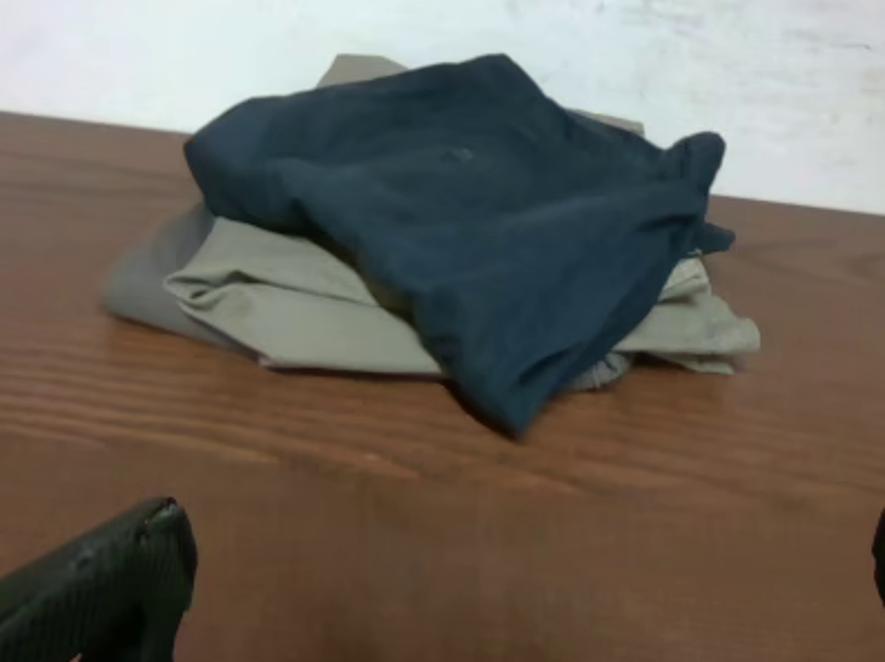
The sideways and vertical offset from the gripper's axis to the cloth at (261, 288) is 5 in left and 4 in down.
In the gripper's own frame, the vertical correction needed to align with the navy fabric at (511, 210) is 3 in down.
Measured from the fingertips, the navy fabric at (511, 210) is 12 in away.
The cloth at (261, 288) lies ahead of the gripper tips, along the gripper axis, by 10 in.
